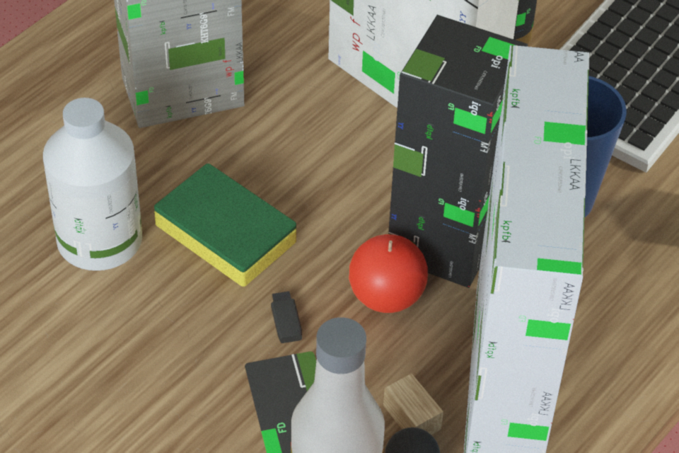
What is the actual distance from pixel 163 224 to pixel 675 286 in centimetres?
41.0

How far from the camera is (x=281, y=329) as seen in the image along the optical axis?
130.4cm

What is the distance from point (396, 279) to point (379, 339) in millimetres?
53

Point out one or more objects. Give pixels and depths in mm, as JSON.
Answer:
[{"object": "block", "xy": [412, 405], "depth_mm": 1244}, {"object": "plug", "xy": [286, 318], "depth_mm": 1311}]

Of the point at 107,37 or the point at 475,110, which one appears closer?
the point at 475,110

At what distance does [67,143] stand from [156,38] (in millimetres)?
151

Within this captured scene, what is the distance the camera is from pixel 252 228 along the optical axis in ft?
4.42

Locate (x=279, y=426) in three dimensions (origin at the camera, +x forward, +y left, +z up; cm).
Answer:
(125.6, 4.5, -14.7)

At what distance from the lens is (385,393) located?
49.46 inches

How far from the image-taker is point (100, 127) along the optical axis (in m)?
1.26

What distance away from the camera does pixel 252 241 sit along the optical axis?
133.9 cm

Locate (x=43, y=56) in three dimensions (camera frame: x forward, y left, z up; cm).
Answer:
(150.1, 26.1, 14.9)

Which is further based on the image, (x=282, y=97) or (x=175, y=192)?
(x=282, y=97)

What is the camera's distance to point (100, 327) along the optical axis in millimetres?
1312

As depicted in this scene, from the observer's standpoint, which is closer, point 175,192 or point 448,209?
point 448,209

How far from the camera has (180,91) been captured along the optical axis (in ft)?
4.69

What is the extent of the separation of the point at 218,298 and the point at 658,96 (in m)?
0.43

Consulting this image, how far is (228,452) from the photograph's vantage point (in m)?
1.24
